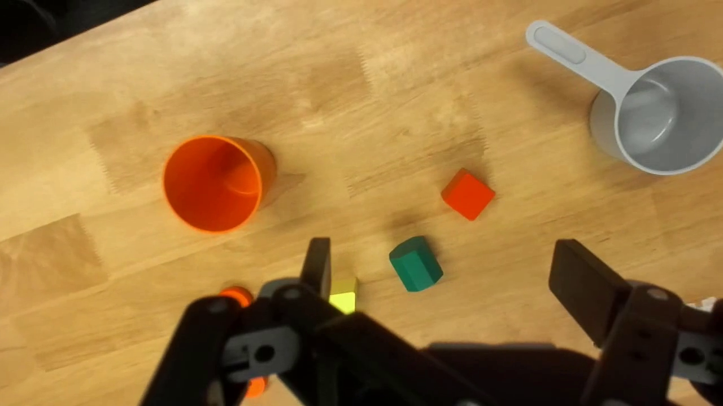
### Tell me the distance between the orange-red cup seen at (265, 163) and the yellow block seen at (343, 294). [inches] A rough figure will do. Digits only.
5

### Which is the far one, the grey pot seen at (605, 121) or the yellow block seen at (343, 294)?
yellow block

### Work out how far the green block seen at (417, 264) is from the surface at (176, 33). [inches] A rough figure will do. Digits only.
12

### At what distance from the camera does the red-orange block seen at (469, 194) appear? [inches] A rough figure will do. Digits only.
14

### what is distance of the orange-red cup seen at (265, 163) to the camera
[inches] A rough figure will do. Digits only.
13

